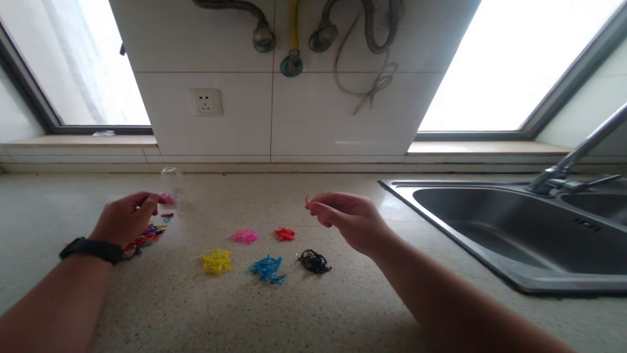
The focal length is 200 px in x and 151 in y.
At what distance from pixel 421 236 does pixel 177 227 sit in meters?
0.49

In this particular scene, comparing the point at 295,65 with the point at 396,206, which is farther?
the point at 396,206

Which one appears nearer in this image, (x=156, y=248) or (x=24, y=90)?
(x=156, y=248)

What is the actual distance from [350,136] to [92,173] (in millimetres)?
853

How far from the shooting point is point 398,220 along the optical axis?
50.4 centimetres

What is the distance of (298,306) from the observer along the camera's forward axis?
0.26m

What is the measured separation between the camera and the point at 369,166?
0.77 metres

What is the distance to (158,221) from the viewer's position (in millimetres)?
366

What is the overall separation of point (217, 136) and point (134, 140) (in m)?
0.30

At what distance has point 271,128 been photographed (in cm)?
61.1

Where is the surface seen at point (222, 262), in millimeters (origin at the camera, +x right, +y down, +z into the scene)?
(-144, 184, 295)

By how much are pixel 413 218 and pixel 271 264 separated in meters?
0.35

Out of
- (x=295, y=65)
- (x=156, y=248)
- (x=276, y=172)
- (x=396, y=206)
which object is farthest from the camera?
(x=276, y=172)

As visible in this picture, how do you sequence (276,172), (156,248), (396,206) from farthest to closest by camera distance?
(276,172), (396,206), (156,248)

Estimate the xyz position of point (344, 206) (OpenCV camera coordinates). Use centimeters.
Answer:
(3.7, 5.2, 28.1)

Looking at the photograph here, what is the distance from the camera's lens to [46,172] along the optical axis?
49.4 centimetres

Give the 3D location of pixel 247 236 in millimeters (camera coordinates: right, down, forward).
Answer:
(-125, 152, 361)

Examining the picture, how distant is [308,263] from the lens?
1.081ft

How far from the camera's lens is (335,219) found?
0.837 feet

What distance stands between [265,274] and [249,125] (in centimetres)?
51.4

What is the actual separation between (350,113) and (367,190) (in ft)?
0.96

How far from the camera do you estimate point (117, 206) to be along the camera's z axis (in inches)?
9.92
